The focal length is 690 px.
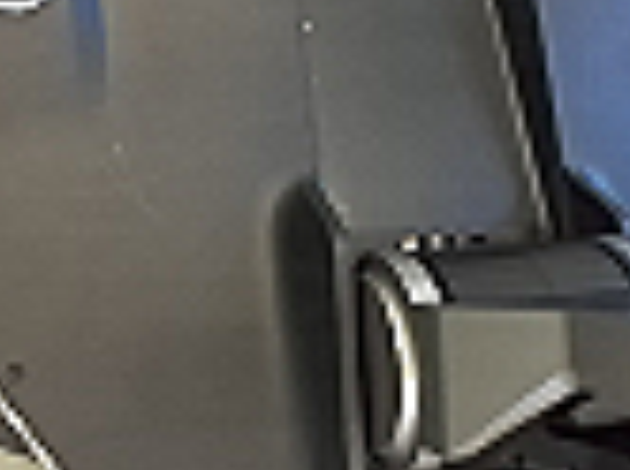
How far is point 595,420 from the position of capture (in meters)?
0.304

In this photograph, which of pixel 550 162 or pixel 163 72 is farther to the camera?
pixel 550 162

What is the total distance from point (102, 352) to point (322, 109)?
222mm

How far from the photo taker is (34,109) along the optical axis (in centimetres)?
40.6

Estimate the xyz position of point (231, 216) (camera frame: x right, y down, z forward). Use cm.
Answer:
(-5.1, -1.2, 42.3)

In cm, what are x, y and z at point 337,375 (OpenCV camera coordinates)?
(1.3, 8.0, 39.2)

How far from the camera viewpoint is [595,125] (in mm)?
517

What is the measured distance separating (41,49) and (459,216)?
0.967 ft

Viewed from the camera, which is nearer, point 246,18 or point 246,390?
point 246,390

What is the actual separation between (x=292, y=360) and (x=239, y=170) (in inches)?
4.77

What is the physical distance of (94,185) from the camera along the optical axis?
408mm

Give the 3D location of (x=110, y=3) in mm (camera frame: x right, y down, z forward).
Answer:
(-125, -142, 427)

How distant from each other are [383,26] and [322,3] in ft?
0.161

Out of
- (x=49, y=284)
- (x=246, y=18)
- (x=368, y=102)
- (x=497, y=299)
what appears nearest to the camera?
(x=497, y=299)

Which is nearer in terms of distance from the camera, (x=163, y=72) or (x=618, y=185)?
(x=163, y=72)

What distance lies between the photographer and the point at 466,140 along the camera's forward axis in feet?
1.691

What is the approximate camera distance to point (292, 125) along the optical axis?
0.445 m

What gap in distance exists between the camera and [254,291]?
0.416m

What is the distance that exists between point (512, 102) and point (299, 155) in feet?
0.636

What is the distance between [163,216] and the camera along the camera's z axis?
41.4cm

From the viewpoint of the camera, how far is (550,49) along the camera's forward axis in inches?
20.36

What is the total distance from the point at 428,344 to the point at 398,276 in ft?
0.133

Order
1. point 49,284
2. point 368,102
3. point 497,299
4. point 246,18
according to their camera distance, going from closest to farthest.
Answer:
1. point 497,299
2. point 49,284
3. point 246,18
4. point 368,102
